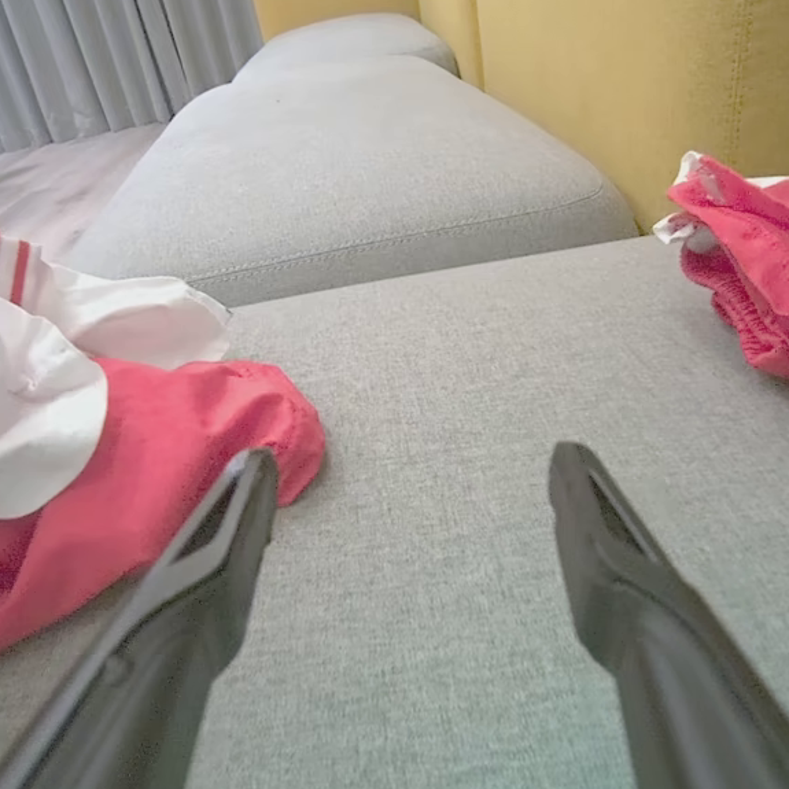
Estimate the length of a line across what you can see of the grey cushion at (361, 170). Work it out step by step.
Real size ≈ 50.2 cm
Edge pixels: (97, 216), (551, 137)
Size in pixels = sqrt((551 - 97)^2 + (216 - 137)^2) = 461 px
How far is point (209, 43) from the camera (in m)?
3.28
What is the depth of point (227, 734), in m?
0.17
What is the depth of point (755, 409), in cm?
24.8
